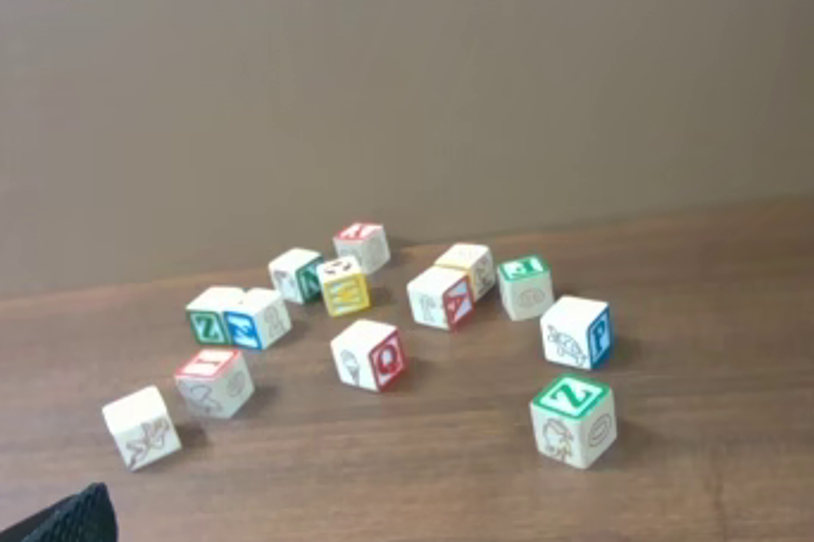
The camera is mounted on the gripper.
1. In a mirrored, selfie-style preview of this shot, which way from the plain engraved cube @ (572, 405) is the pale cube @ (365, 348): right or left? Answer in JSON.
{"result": "right"}
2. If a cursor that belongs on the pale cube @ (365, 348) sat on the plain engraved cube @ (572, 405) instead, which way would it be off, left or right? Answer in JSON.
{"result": "right"}
